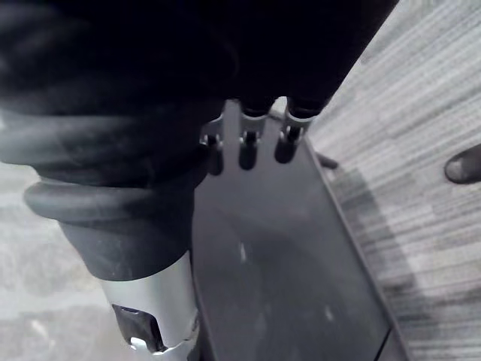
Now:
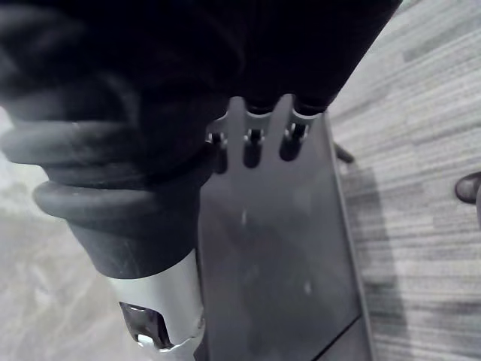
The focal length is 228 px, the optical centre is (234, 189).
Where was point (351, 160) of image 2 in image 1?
[335, 165]
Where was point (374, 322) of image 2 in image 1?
[404, 328]
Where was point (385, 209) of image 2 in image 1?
[382, 206]
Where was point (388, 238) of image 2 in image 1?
[393, 236]
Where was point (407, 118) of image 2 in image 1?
[379, 115]
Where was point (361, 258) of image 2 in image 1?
[372, 262]
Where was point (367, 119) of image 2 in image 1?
[340, 123]
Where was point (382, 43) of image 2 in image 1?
hidden
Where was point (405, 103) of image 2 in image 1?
[373, 101]
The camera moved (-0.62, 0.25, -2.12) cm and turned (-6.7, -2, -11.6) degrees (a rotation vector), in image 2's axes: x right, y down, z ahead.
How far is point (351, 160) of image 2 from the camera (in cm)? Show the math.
Match in image 1: (335, 165)
Lens distortion: small
Corrected for the turn = (335, 165) rotated by (6.7, 2, 11.6) degrees = (352, 160)
Disparity in x = 352 − 351 = 1 px, too small to triangulate
Depth by eye ≈ 64.7 cm
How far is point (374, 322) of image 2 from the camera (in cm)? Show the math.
Match in image 1: (404, 328)
Lens distortion: small
Corrected for the turn = (404, 328) rotated by (6.7, 2, 11.6) degrees = (377, 326)
Disparity in y = 326 − 322 = 4 px, too small to triangulate
Depth by eye ≈ 58.0 cm
